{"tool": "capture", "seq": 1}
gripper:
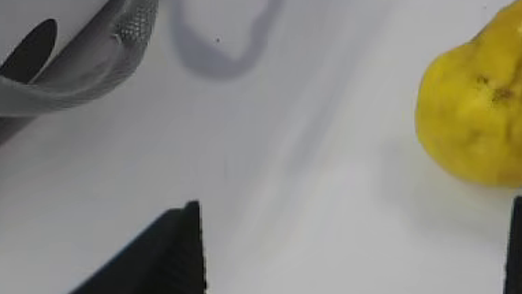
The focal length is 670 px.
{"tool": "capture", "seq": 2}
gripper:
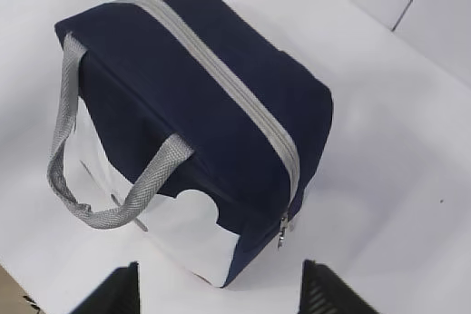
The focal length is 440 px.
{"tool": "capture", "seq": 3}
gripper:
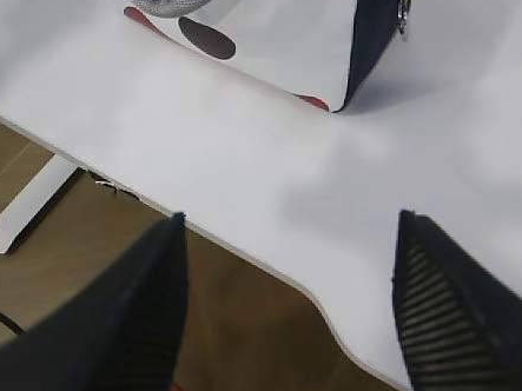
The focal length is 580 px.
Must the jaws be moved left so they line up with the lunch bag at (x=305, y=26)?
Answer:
No.
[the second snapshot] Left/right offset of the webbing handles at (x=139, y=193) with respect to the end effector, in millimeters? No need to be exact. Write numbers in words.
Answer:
Left by fifty-four millimetres.
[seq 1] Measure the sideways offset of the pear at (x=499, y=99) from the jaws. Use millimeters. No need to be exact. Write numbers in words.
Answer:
Right by sixty-three millimetres.
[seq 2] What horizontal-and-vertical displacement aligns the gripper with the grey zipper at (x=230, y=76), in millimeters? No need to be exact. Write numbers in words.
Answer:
Right by thirteen millimetres, then up by twenty-two millimetres.
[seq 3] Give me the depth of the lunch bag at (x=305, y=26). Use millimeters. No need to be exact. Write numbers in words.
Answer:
Four hundred seventeen millimetres.
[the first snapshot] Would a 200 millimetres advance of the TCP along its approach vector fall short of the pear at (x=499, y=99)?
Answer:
No.
